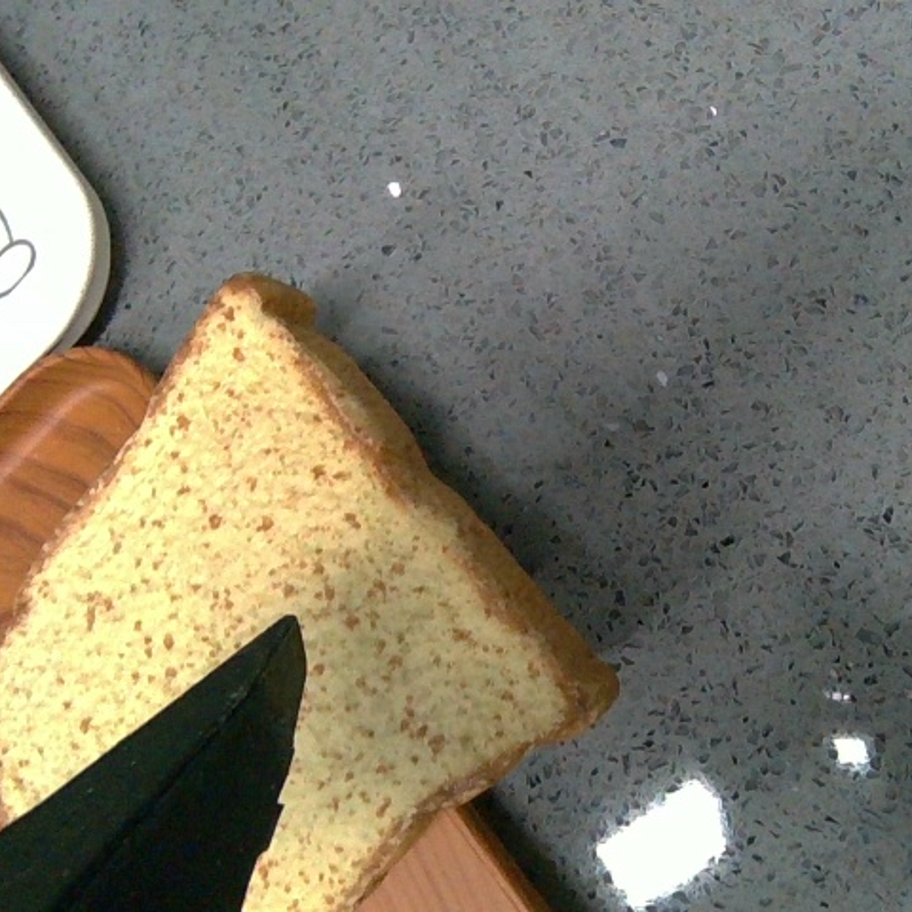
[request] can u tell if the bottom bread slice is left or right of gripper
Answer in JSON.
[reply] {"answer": "left"}
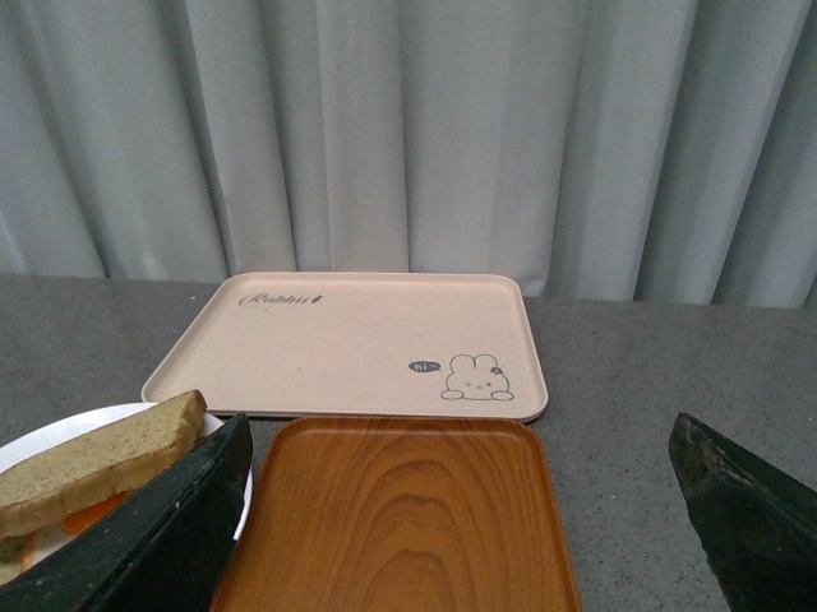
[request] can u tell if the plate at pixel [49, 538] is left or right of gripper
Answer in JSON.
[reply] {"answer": "left"}
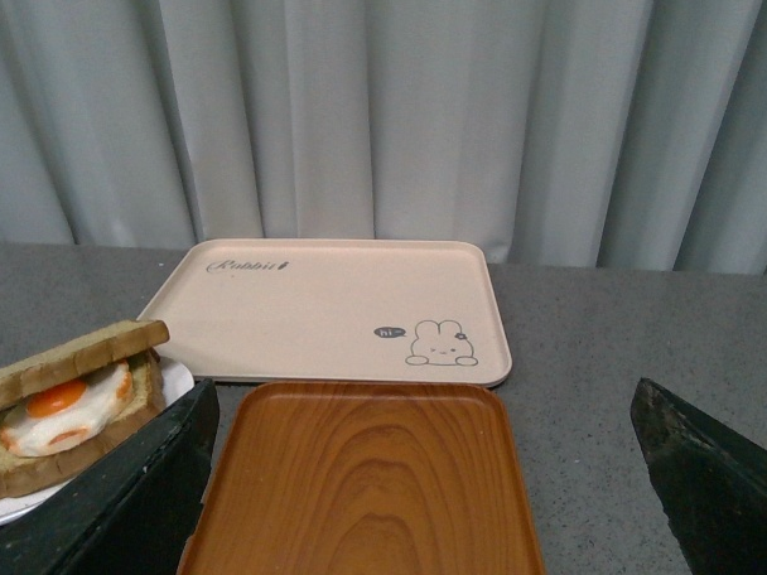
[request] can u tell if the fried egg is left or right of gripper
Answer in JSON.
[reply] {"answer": "left"}
